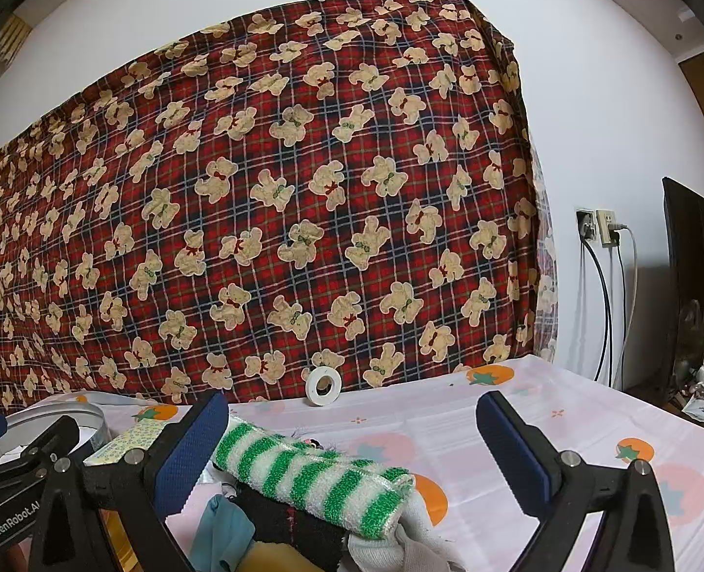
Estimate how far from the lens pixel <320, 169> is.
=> The depth is 17.6 inches.
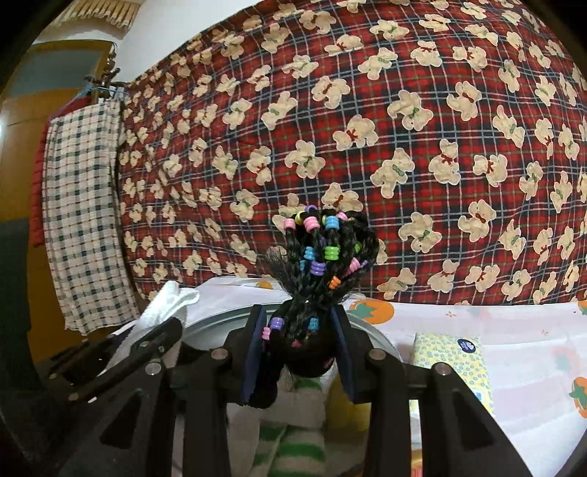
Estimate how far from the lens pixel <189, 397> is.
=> The depth is 2.1 inches.
